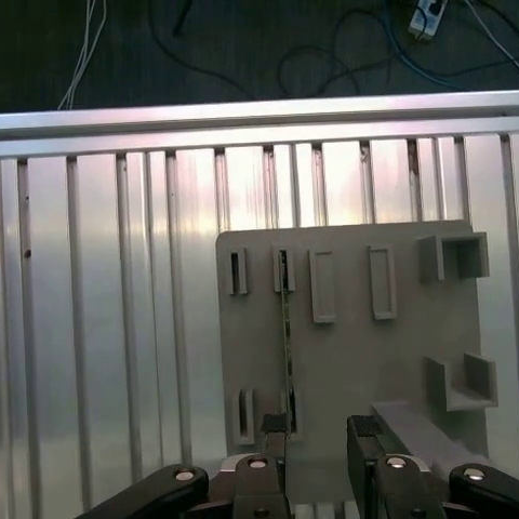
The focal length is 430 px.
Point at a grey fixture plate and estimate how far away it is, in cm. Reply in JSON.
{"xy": [383, 300], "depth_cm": 33.2}
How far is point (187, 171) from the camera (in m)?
0.348
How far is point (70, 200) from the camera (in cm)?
34.6
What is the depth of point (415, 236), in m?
0.343
